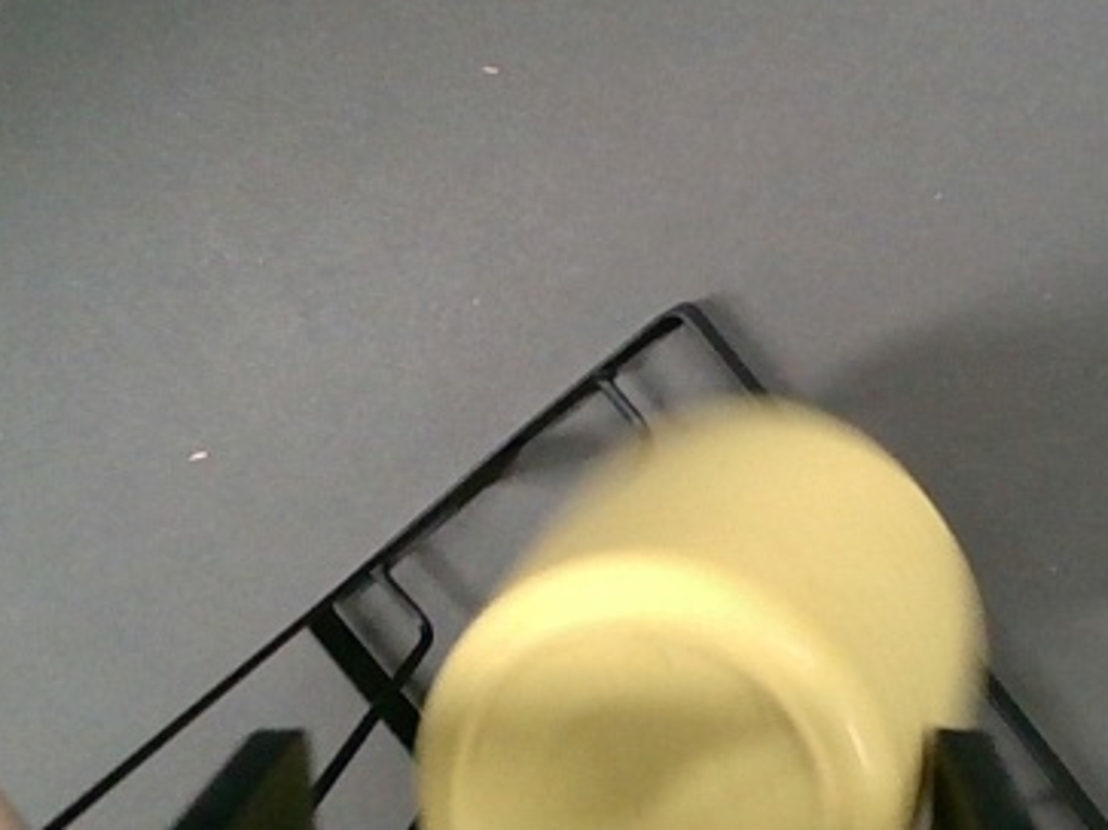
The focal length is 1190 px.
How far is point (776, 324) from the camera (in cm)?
27.9
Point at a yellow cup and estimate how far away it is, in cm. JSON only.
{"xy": [676, 730], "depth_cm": 13.6}
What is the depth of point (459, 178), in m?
0.287
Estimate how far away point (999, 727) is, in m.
0.285
